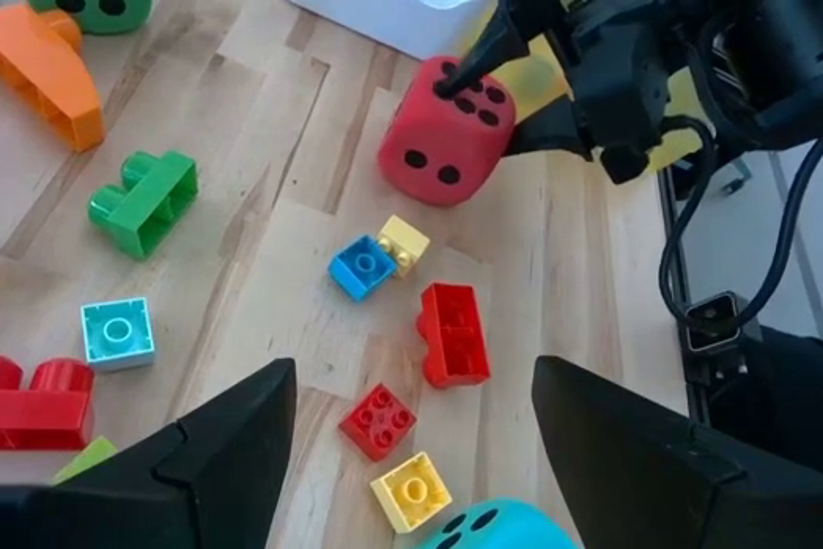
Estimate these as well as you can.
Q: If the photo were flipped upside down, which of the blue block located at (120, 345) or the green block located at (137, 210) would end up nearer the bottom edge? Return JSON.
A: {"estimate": "the green block"}
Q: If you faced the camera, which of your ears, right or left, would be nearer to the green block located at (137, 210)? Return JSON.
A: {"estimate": "right"}
